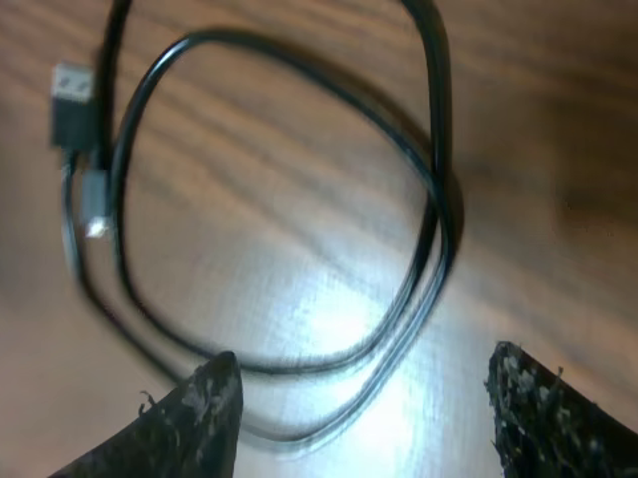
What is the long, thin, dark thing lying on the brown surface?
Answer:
a black USB cable
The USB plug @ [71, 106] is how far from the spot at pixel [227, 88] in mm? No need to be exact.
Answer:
Approx. 76 millimetres.
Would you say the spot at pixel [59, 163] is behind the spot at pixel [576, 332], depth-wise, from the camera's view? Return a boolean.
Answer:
True
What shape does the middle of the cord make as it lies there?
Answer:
a rounded loop
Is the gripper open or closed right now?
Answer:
The gripper is open, with a wide gap between its two fingers.
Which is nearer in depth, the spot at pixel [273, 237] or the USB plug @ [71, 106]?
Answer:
The spot at pixel [273, 237].
